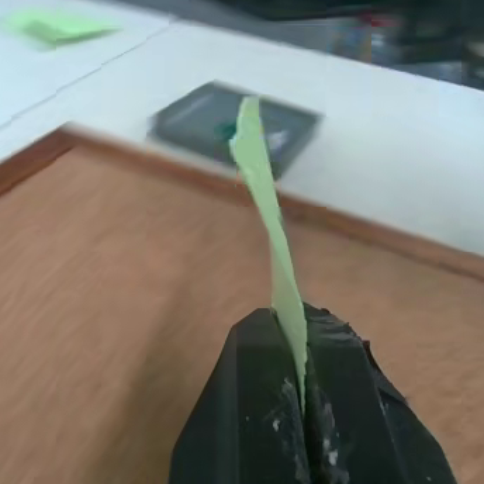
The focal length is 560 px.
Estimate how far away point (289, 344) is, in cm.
7.8
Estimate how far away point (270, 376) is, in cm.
7.0
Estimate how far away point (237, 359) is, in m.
0.073
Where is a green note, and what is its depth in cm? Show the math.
Position in the image: (54, 27)
Edges: (3, 25), (107, 32)
Span in the image = √((107 - 3)² + (32 - 25)²) = 104 px
Physical span ≈ 9.3 cm
Distance from the camera = focal length × physical span / span in the image = 560 × 9.3 / 104 = 50.1 cm
